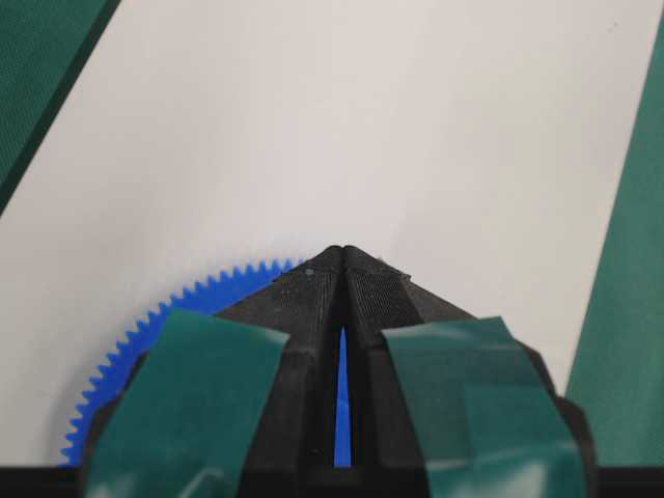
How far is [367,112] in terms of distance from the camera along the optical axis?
0.852 ft

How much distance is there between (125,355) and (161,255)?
3.9 centimetres

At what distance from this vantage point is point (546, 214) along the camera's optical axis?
26.3 centimetres

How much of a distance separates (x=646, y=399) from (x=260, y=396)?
9.59 inches

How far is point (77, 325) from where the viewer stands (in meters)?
0.223

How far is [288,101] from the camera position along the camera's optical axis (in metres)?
0.256

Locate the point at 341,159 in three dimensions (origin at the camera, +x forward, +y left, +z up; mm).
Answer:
(253, -8, 33)

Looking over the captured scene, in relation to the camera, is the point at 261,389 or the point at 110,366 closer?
the point at 261,389

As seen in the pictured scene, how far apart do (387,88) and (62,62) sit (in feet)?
0.408

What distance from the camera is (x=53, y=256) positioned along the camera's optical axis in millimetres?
228

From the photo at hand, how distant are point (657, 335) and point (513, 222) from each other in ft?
0.251

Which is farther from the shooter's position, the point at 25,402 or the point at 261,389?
the point at 25,402

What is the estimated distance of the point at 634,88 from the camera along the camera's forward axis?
285 millimetres

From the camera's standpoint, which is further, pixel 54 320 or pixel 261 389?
pixel 54 320

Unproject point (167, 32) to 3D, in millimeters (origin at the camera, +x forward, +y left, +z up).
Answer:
(254, 59, 82)

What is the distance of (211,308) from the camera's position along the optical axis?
223mm

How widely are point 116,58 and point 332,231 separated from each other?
10.4 centimetres

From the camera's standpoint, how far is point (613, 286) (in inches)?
10.61

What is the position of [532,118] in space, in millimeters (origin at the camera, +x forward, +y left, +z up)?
(272, -88, 52)

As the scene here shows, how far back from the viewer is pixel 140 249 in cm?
23.3
